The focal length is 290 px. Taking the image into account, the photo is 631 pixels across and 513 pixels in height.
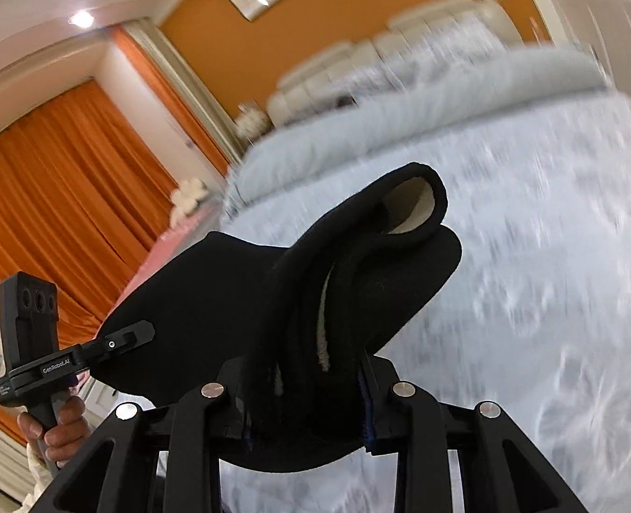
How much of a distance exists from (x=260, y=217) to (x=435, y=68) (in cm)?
103.0

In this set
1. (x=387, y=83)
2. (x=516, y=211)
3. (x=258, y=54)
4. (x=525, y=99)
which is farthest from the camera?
(x=258, y=54)

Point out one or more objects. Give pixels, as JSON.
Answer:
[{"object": "small ceiling light", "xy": [83, 18]}]

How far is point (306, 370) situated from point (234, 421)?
0.102ft

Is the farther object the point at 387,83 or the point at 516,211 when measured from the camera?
the point at 387,83

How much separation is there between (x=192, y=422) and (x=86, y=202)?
2.57 m

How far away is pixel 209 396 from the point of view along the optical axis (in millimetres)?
78

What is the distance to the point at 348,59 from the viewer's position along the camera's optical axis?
1.57 metres

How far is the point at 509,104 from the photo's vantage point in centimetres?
66.6

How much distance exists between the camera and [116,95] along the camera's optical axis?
1946 millimetres

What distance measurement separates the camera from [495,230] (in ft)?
1.40

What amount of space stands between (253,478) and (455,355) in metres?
0.33

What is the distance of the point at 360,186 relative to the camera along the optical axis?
85.5cm

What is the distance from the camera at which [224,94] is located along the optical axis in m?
2.22

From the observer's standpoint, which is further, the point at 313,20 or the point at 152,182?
the point at 152,182

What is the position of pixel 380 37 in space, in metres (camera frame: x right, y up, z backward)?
(0.425, 1.411, -1.444)

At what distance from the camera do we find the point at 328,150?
1.09 m

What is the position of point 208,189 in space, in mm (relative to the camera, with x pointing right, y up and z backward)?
(-949, 600, -2412)
